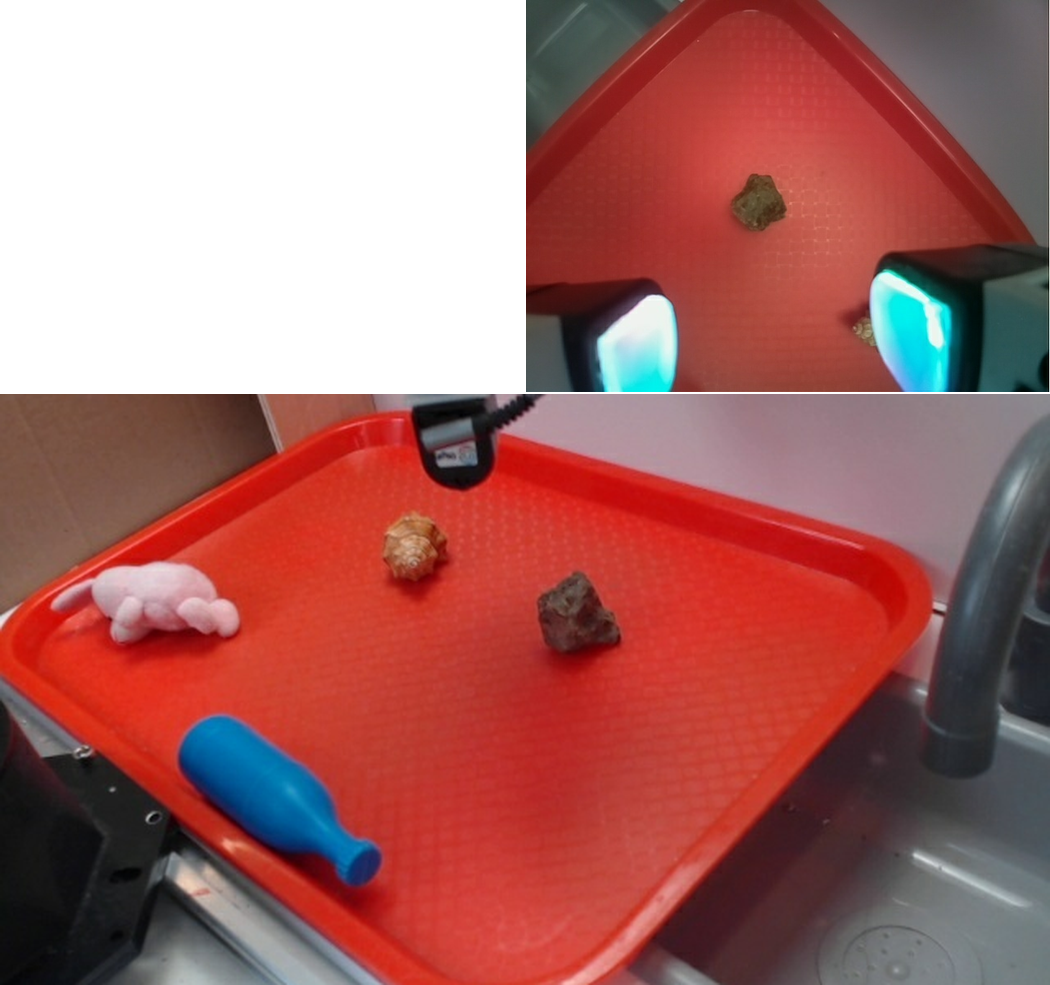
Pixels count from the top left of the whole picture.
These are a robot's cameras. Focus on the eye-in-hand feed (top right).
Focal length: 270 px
depth to the rock located at <759, 201> = 16.2 cm
straight-line distance the spot at <540, 275> to the spot at <625, 209> = 7.6 cm
depth of the spot at <719, 269> = 17.6 cm
the spot at <625, 209> depth value = 17.5 cm
